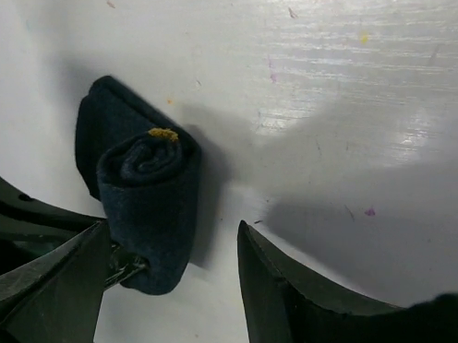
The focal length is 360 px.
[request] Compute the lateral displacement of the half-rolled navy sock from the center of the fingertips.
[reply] left by 0.6 inches
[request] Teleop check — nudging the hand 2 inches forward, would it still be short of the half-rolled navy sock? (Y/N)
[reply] N
